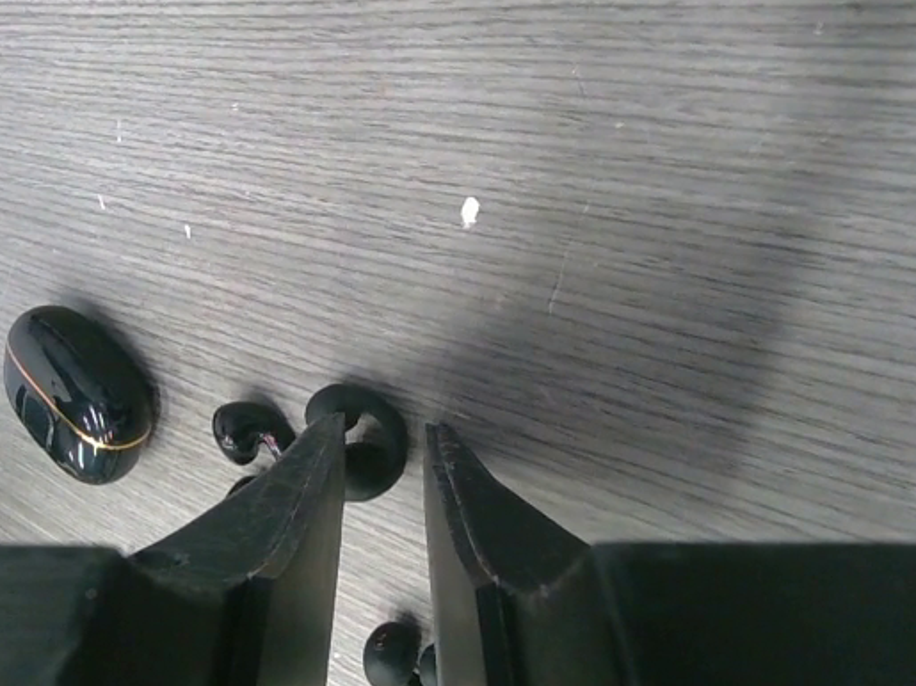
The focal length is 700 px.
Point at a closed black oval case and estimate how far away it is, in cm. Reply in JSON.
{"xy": [80, 395], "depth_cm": 19.2}
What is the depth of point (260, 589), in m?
0.061
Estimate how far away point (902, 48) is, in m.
0.088
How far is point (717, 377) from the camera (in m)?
0.115
